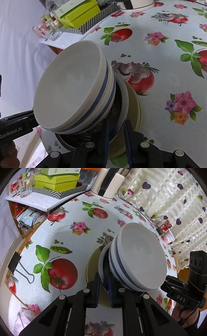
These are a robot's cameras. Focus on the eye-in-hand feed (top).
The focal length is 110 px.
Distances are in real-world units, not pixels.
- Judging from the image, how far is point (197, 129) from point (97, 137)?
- 14.2 centimetres
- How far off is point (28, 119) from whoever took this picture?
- 11.1 centimetres
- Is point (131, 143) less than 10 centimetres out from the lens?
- yes
